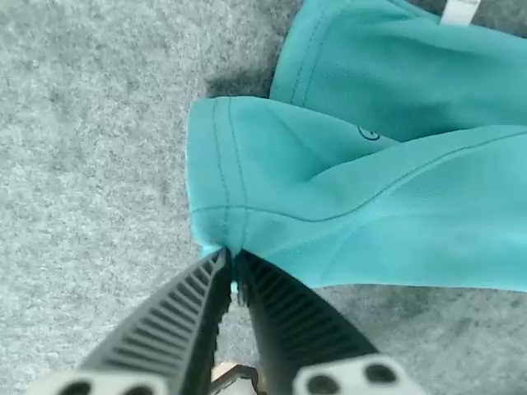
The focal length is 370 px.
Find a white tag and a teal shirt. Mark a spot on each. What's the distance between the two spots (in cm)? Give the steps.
White tag: pixel (459, 11), depth ≈ 15.4 cm
Teal shirt: pixel (377, 170), depth ≈ 15.1 cm
Gap across the image ≈ 7.4 cm
Depth gap = 15.4 - 15.1 = 0.3 cm
Total distance = √(gap across the image² + depth gap²) = √(7.4² + 0.3²) = 7.4 cm
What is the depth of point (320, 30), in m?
0.152
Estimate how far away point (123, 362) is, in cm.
7.8
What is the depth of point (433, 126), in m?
0.166
